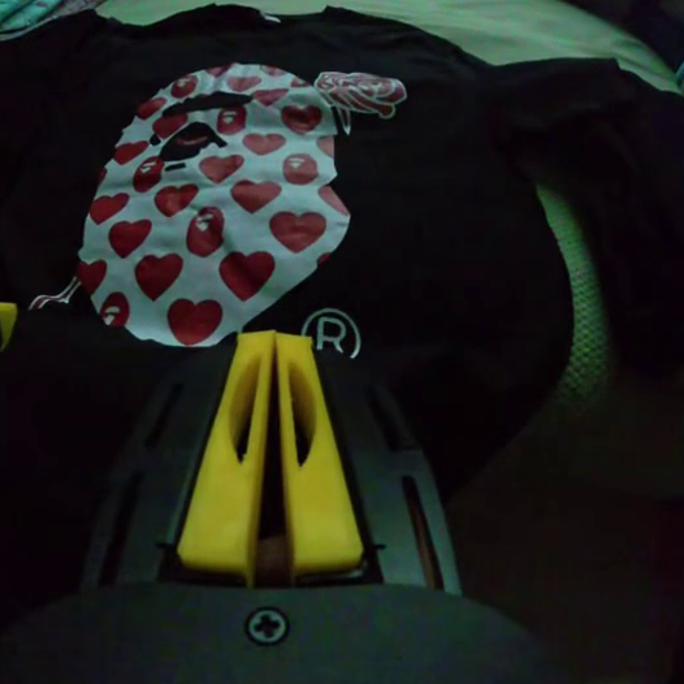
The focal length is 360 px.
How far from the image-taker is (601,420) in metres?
0.248

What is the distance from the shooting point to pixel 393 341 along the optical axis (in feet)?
0.816

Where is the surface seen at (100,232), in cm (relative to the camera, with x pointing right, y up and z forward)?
(-21.4, 10.2, 27.3)

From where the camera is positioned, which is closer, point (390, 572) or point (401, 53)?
point (390, 572)

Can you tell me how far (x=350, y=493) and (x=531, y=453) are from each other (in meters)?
0.218

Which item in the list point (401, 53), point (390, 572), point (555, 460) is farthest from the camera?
point (401, 53)

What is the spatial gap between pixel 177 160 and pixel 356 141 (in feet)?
0.570

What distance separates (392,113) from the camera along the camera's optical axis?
339 mm

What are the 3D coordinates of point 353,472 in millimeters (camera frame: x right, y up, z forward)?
(3, -27, 74)

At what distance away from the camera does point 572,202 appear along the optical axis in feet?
1.037

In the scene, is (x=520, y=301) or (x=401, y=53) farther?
(x=401, y=53)

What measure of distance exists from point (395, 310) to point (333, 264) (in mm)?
56

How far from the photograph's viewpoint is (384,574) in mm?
58

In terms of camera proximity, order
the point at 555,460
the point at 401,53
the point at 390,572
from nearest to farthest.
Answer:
1. the point at 390,572
2. the point at 555,460
3. the point at 401,53

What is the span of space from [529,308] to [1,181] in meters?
0.559

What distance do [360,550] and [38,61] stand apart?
629mm

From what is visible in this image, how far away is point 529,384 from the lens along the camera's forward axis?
238 mm

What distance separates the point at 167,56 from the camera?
14.73 inches

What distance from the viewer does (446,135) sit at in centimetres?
33.0

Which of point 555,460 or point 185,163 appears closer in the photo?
point 555,460

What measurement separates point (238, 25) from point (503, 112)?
0.405m

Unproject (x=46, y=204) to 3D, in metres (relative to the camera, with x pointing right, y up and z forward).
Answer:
(-0.298, 0.147, 0.279)

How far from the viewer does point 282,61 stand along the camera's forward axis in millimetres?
377
